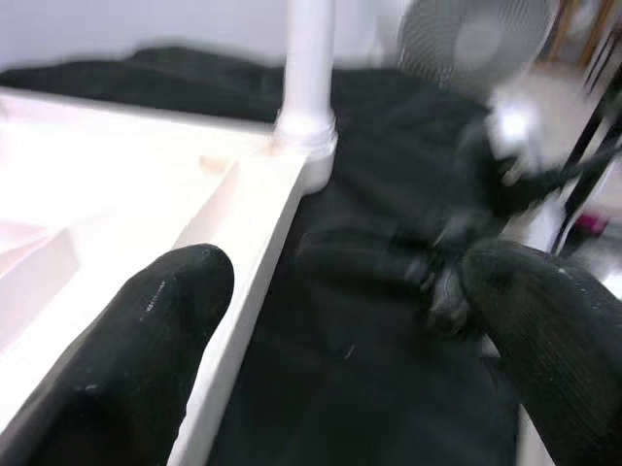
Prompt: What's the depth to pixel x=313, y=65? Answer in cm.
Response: 29.9 centimeters.

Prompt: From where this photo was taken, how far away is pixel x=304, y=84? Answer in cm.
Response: 30.4 centimeters.

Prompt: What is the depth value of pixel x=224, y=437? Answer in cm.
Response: 18.5 centimeters.

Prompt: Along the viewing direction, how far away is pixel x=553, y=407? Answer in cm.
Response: 6.9 centimeters.

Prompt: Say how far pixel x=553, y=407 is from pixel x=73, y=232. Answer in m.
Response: 0.250 meters.

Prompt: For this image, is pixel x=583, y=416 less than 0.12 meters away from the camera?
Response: Yes.

